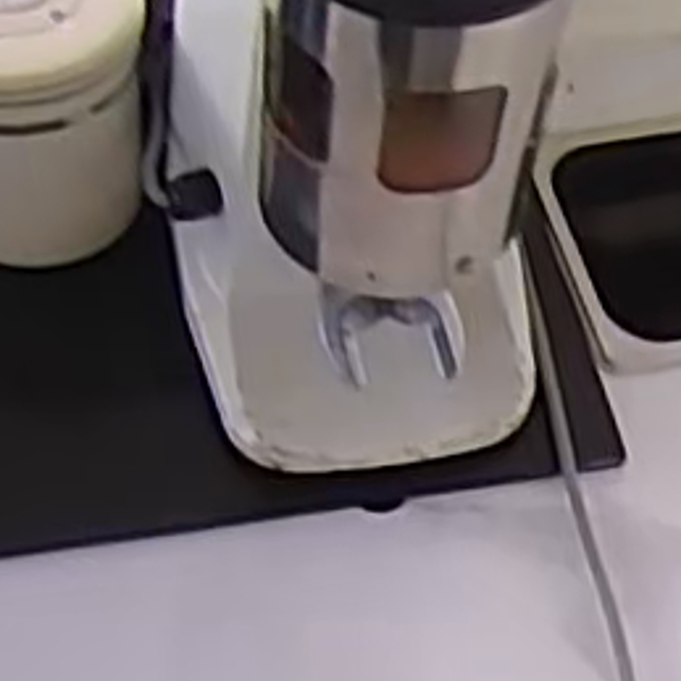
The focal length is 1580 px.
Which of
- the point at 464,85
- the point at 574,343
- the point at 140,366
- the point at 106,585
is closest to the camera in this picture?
the point at 464,85

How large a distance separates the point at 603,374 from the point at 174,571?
25.0cm

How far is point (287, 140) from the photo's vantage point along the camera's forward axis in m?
0.64

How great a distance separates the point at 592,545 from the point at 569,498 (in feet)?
0.09

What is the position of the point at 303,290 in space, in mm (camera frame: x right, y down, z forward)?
(-18, -25, 783)

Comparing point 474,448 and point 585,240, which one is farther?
point 585,240

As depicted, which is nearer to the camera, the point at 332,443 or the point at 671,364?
the point at 332,443

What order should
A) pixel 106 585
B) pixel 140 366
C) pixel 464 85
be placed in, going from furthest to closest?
pixel 140 366
pixel 106 585
pixel 464 85

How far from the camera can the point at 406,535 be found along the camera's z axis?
2.565 ft

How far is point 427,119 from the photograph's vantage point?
593 mm

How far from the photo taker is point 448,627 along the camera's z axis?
29.92 inches

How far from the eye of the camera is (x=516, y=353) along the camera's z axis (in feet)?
2.64

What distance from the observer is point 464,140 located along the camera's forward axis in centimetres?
60.5

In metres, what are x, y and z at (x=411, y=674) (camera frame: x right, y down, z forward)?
(0.034, 0.162, 0.756)

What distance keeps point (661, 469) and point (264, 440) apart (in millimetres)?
208

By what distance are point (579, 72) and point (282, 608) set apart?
388mm

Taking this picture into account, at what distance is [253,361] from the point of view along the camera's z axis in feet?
2.57

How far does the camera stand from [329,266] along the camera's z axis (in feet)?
2.19

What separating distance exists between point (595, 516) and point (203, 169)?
262 millimetres

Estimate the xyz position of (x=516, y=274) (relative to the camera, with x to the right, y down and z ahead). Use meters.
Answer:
(0.090, -0.034, 0.813)

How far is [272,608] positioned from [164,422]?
0.18m

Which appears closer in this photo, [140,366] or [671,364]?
[671,364]

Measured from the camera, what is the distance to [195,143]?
2.567ft
